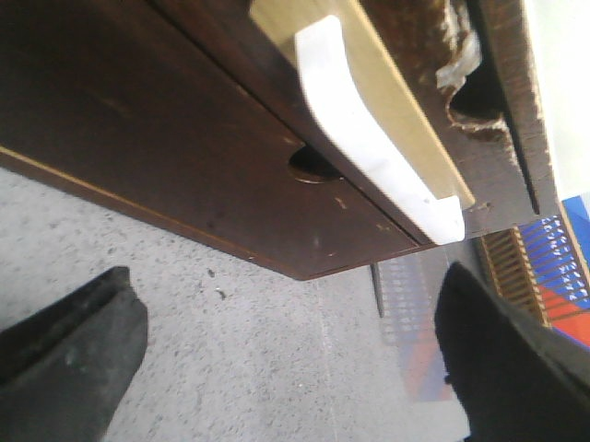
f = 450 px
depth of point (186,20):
14 cm
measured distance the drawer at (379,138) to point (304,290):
26 cm
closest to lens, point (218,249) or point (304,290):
Point (218,249)
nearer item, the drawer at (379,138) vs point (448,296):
Point (448,296)
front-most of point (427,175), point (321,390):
Point (427,175)
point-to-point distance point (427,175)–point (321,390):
22 cm
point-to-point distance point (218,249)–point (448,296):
22 cm
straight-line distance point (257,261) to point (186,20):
22 cm
